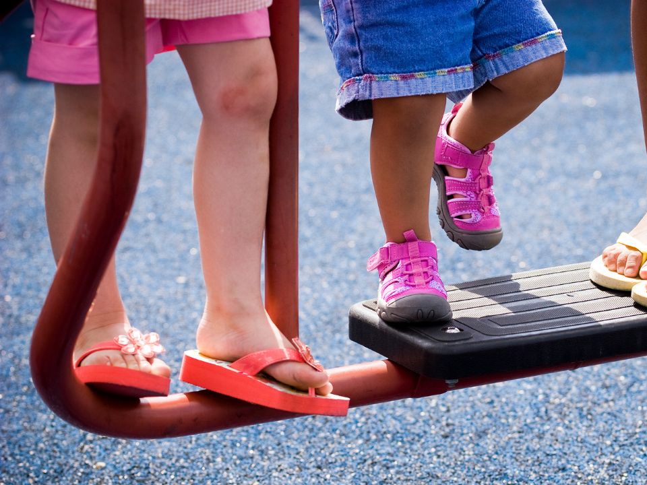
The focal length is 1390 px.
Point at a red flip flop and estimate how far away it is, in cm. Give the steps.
Location: (259, 381)
Endpoints: (183, 364), (348, 399)
Size in pixels = sqrt((348 - 183)^2 + (399 - 364)^2) = 169 px
True size ≈ 14.2 cm
Depth = focal length * true size / size in pixels = 1390 * 14.2 / 169 = 116.8 cm
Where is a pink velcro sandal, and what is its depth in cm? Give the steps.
Location: (469, 190)
Endpoints: (447, 113), (480, 249)
Size in pixels = sqrt((480 - 447)^2 + (249 - 113)^2) = 140 px
True size ≈ 14.7 cm
Depth = focal length * true size / size in pixels = 1390 * 14.7 / 140 = 145.9 cm
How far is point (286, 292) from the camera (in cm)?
121.3
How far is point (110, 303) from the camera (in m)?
1.20
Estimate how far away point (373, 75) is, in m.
1.26
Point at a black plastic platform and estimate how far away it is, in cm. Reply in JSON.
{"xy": [539, 325], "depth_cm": 127.4}
